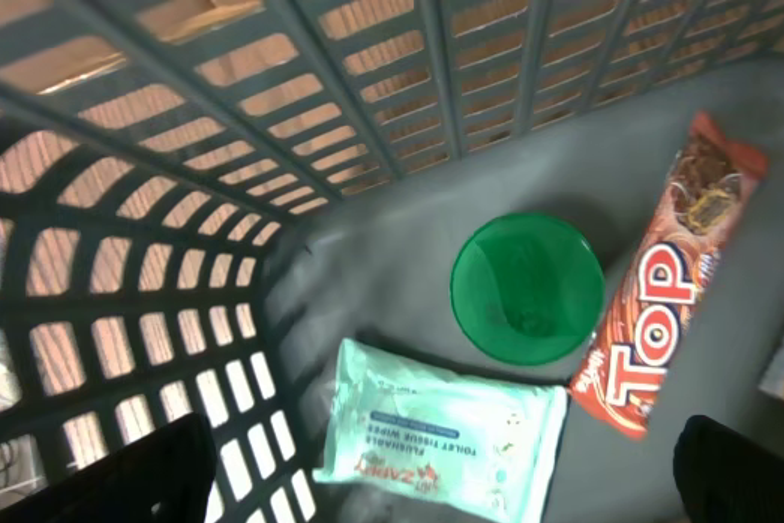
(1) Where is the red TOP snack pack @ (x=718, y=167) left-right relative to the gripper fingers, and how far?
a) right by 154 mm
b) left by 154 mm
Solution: a
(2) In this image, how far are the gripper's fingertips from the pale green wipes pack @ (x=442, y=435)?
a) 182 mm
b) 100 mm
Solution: a
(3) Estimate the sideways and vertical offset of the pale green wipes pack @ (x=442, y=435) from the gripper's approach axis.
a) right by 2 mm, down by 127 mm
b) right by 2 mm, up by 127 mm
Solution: a
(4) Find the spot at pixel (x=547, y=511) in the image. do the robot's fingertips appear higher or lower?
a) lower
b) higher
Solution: b
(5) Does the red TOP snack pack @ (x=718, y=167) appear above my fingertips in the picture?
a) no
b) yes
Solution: b
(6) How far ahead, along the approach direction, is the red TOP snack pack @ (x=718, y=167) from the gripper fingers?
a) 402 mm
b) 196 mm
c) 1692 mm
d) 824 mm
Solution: b
